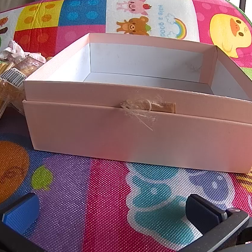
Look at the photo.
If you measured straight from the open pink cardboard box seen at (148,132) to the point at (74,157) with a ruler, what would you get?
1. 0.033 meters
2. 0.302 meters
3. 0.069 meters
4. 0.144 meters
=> 3. 0.069 meters
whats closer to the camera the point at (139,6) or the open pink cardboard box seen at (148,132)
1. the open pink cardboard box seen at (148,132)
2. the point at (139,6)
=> 1. the open pink cardboard box seen at (148,132)
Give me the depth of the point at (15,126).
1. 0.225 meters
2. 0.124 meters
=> 1. 0.225 meters
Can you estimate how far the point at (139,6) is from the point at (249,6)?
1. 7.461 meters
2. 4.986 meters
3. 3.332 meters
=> 3. 3.332 meters
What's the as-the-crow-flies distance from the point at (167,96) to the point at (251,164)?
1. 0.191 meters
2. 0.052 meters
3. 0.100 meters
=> 3. 0.100 meters
